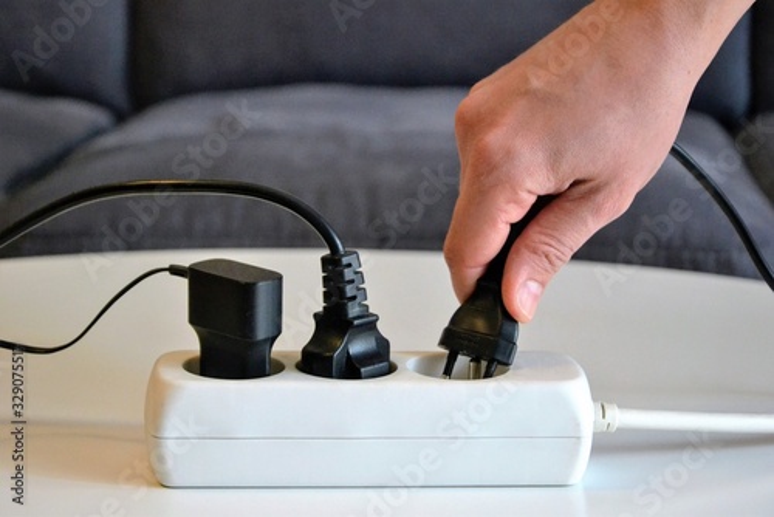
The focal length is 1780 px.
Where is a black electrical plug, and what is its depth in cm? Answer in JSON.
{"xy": [486, 316], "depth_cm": 73.6}
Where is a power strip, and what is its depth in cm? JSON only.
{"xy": [369, 426], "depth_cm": 68.8}
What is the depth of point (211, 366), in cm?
71.0
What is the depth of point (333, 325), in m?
0.729
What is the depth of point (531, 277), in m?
0.741
